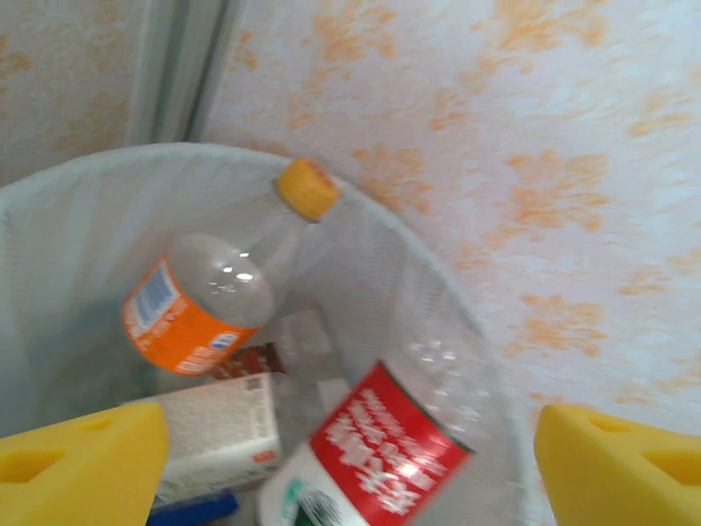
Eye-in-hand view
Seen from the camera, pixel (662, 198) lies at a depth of 21 cm.
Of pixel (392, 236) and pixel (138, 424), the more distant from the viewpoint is pixel (392, 236).
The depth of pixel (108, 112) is 26 cm.
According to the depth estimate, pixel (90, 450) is 7 cm from the camera.
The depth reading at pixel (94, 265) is 22 cm.
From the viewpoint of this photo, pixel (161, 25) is 24 cm away.
